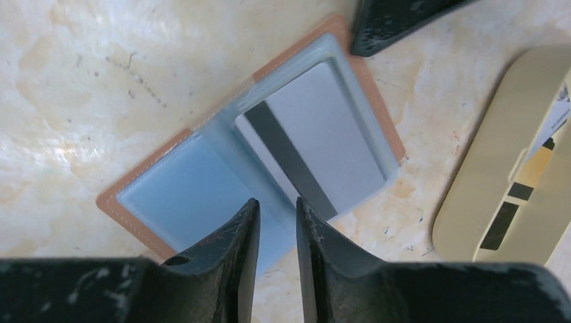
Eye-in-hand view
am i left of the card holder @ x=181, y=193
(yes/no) no
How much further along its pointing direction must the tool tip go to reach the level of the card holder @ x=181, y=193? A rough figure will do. 0.01 meters
